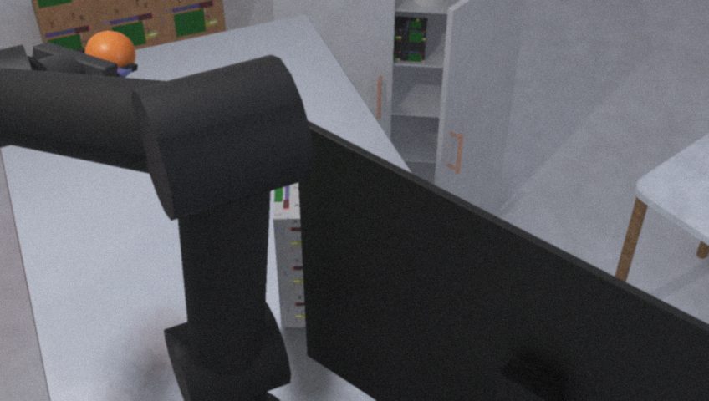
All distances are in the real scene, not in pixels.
Prompt: How long would a straight line from pixel <323, 8> to pixel <240, 87> be?
Response: About 1.64 metres, straight-line.

Prompt: Using depth, how far is pixel <472, 149> from pixel <604, 110>?
Response: About 0.82 metres, straight-line.

Prompt: Relative to the camera, is pixel <604, 110> farther off than pixel <599, 399>?
Response: Yes

Prompt: What is the depth value of pixel <191, 378>?
Response: The depth is 0.96 metres.

Prompt: Estimate the real-world distance between pixel <599, 399> and pixel <191, 378>.
Response: Straight line: 0.39 metres.

Prompt: Can you tell me which is farther away, pixel <240, 87> or pixel <323, 8>?
Response: The farther one is pixel <323, 8>.

